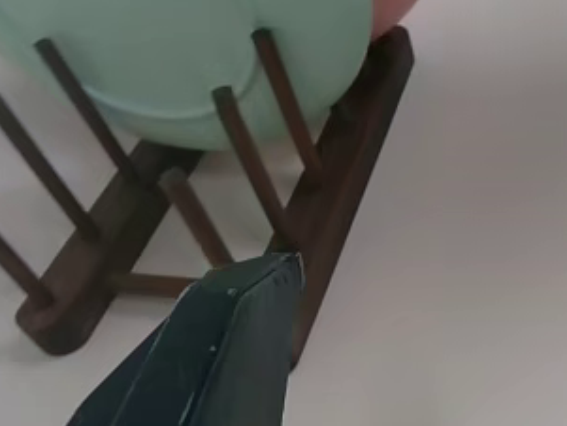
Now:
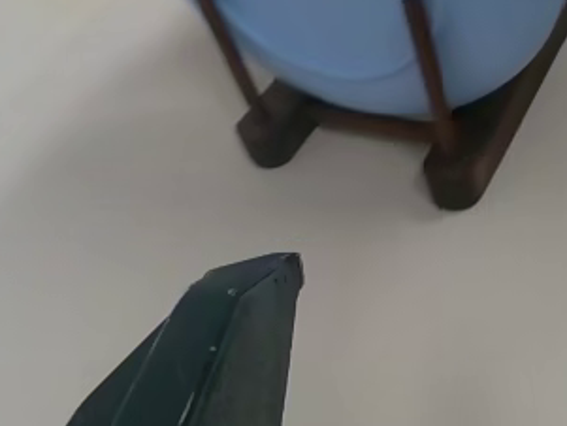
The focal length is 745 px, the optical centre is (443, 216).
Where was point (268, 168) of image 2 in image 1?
[63, 353]
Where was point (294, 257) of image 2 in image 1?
on the gripper
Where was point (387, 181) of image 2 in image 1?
hidden
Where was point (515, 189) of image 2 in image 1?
[336, 343]
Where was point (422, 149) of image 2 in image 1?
hidden
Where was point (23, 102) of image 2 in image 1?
out of view
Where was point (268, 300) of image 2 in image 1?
on the gripper
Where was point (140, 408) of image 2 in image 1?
on the gripper
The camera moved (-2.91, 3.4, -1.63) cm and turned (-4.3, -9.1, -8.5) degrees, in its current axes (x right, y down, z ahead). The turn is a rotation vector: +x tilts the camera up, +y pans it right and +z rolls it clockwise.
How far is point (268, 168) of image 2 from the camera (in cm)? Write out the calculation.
Same point in image 1: (63, 353)
Lens distortion: small
Without the rotation = (63, 353) rotated by (4.3, 9.1, 8.5) degrees = (193, 244)
Parallax in y = 244 - 168 = 76 px
Pixels from centre = 244 - 216 = 28 px
Depth = (focal length * move down - pixels from centre * move ahead) / parallax = (745 * 3.4 - 28 * (-1.63)) / 76 = (2533 - (-45.64)) / 76 = 2578.64 / 76 = 33.9 cm
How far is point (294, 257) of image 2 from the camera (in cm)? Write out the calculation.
Same point in image 1: it moves with the camera, so can't triangulate
Estimated depth: about 10.5 cm
